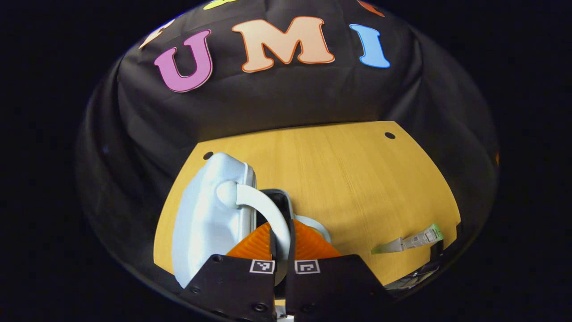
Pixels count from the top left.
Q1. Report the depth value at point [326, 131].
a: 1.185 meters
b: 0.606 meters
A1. b

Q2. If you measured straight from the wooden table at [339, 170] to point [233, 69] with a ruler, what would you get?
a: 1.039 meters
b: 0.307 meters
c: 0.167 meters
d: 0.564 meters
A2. d

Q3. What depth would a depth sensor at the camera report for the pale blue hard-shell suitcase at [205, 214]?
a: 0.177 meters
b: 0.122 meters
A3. b

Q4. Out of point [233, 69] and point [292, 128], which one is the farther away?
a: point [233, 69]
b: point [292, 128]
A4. b

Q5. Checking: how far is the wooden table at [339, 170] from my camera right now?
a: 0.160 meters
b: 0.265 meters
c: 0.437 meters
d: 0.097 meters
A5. c

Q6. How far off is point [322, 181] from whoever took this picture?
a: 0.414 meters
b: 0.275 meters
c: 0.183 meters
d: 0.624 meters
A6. a

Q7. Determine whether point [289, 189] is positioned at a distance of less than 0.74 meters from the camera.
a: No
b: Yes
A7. b

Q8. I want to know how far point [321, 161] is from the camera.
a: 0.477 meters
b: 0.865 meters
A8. a

